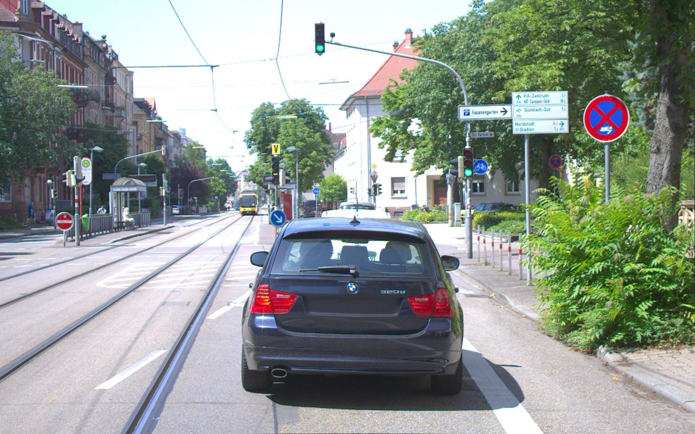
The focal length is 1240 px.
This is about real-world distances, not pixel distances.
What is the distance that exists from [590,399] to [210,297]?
10.8 metres

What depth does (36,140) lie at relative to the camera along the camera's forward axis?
76841 mm

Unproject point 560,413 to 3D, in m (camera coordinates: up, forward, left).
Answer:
(-1.53, 9.50, -1.65)

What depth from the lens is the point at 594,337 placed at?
1387 cm

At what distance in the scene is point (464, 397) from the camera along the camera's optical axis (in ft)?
31.6

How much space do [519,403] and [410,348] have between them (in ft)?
4.58

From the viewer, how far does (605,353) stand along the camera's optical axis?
13275 mm

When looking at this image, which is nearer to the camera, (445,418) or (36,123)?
(445,418)

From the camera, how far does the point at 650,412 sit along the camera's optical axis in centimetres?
959

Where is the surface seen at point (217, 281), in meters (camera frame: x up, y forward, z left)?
(-1.33, 23.96, 2.47)

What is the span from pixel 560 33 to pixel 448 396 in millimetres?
32760

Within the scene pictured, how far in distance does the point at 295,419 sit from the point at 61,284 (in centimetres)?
1602

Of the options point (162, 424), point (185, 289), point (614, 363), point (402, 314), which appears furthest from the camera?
point (185, 289)

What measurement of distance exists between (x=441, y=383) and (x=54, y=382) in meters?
3.37

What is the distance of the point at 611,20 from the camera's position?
39.1 m

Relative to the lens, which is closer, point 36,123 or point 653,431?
point 653,431

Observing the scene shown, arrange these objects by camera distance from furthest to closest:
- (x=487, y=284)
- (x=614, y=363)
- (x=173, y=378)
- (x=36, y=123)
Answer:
(x=36, y=123), (x=487, y=284), (x=614, y=363), (x=173, y=378)

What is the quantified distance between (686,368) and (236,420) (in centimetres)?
526

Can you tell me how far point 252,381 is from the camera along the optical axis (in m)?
9.64

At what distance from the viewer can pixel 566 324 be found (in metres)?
14.9

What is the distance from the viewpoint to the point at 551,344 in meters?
14.4

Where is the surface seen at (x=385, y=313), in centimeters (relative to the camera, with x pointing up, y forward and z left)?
(-74, 906, -29)

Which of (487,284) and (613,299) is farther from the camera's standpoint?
(487,284)
